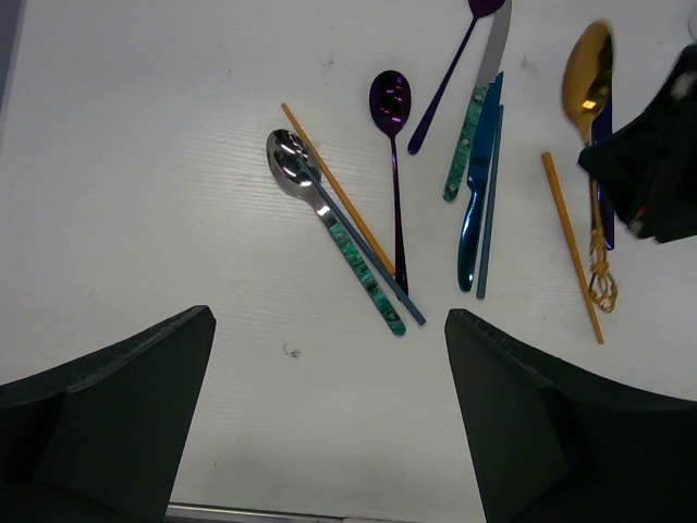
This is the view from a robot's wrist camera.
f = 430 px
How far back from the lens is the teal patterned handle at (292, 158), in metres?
0.366 metres

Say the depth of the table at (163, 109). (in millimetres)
387 millimetres

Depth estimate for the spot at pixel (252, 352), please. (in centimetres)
37.4 centimetres

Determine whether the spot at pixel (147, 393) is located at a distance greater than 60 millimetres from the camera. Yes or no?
yes

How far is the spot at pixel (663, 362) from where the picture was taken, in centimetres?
39.4 centimetres

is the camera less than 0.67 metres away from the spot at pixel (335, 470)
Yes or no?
yes

